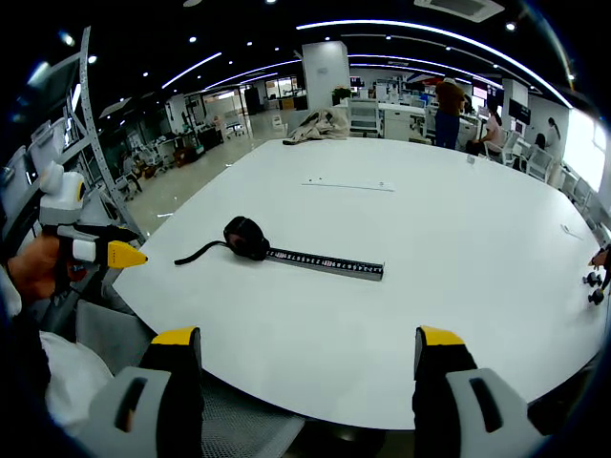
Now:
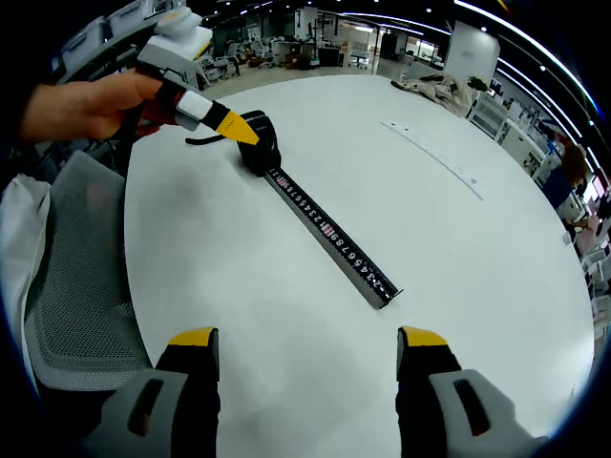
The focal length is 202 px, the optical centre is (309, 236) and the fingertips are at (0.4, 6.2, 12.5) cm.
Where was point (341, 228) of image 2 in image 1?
[334, 257]
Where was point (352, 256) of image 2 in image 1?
[349, 266]
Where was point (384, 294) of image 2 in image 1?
[378, 271]
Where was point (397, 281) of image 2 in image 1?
[378, 263]
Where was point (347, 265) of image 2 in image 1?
[350, 272]
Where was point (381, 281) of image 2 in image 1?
[372, 267]
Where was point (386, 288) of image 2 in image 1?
[376, 268]
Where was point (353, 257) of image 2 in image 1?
[350, 266]
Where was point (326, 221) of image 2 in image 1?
[323, 260]
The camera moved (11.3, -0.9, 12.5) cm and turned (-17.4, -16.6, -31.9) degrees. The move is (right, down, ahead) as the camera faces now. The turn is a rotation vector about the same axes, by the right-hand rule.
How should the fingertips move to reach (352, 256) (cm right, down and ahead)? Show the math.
Same point in image 1: (349, 266)
Lens distortion: small
Without the rotation = (349, 266) rotated by (17.4, 16.6, 31.9) degrees = (404, 242)
Disparity in x = 404 - 352 = 52 px
Pixels from centre = 404 - 309 = 95 px
Depth = (focal length * move right - pixels from centre * move ahead) / disparity = (202 * 11.3 - 95 * 12.5) / 52 = (2282.6 - 1187.5) / 52 = 1095.1 / 52 = 21.1 cm
Right of the camera = (x - centre x) * depth / focal length = (352 - 309) * 21.1 / 202 = 4.5 cm
Down from the camera = (y - centre y) * depth / focal length = (256 - 236) * 21.1 / 202 = 2.1 cm
Offset = (right, down, depth) - fingertips = (4.5, 2.1, 21.1) - (0.4, 6.2, 12.5) = (4.1, -4.1, 8.6) cm
Is that point where the fingertips would close? no
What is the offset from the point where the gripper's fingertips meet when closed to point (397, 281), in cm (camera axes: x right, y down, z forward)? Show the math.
Same point in image 1: (378, 263)
Lens distortion: too large to triangulate
Depth by eye: about 20.9 cm
Right of the camera: about 10.0 cm
Down from the camera: about 5.2 cm
Offset = (right, down, depth) - fingertips = (10.0, 5.2, 20.9) - (0.4, 6.2, 12.5) = (9.6, -1.0, 8.4) cm
Is that point where the fingertips would close? no
